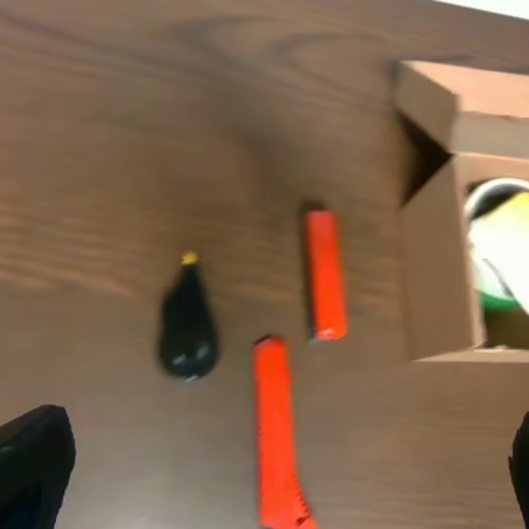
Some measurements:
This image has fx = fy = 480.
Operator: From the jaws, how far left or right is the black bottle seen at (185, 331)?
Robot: 73 millimeters left
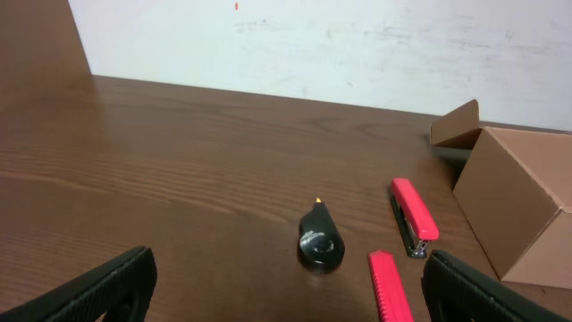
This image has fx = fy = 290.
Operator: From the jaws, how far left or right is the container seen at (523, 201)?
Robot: 213 millimeters right
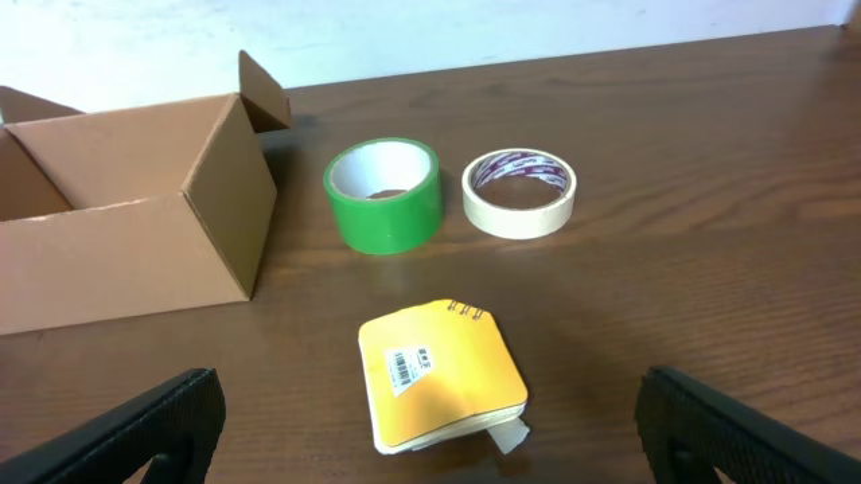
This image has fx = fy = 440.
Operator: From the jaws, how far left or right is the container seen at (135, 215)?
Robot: 167 millimeters left
